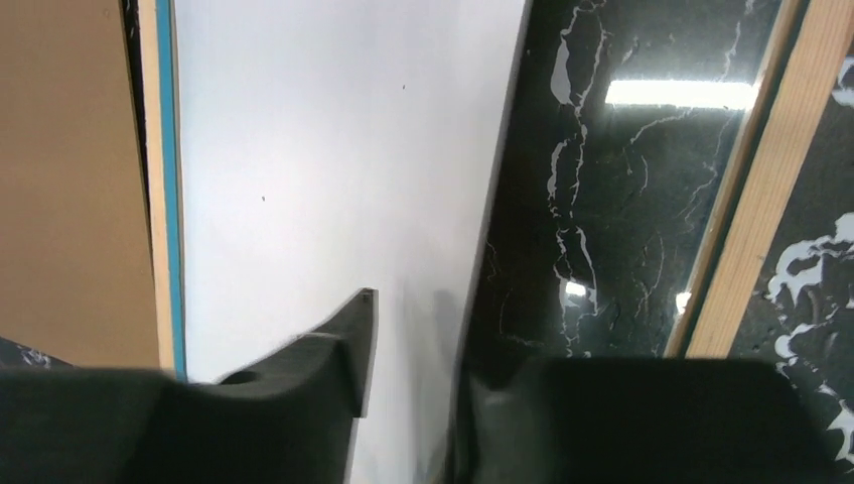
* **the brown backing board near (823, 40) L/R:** right
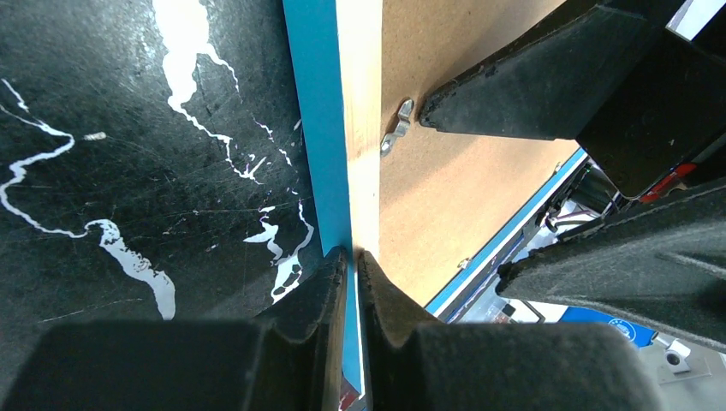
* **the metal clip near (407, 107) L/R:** right
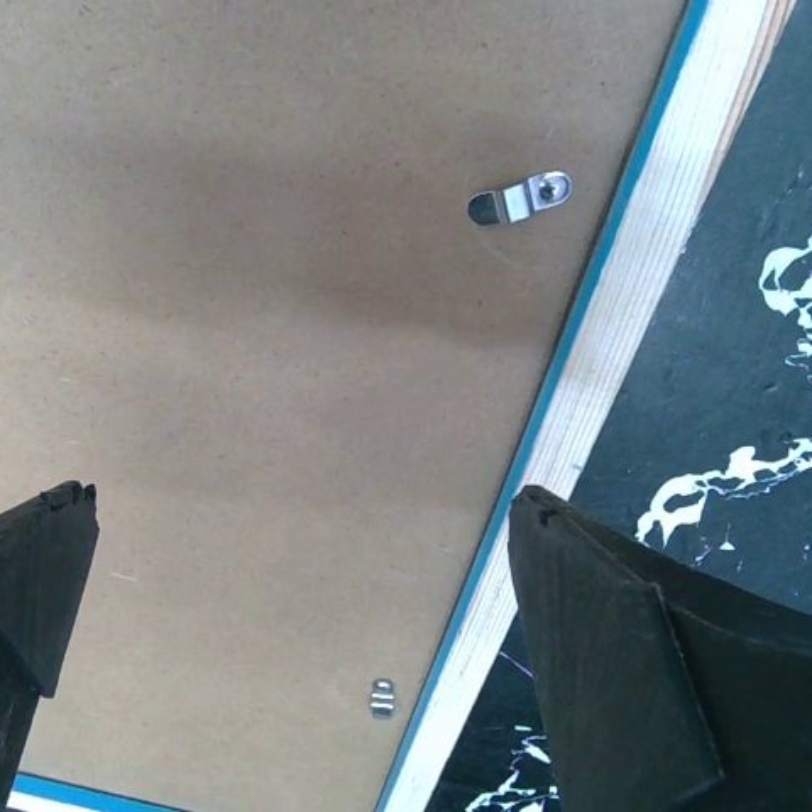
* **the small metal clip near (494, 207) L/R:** right
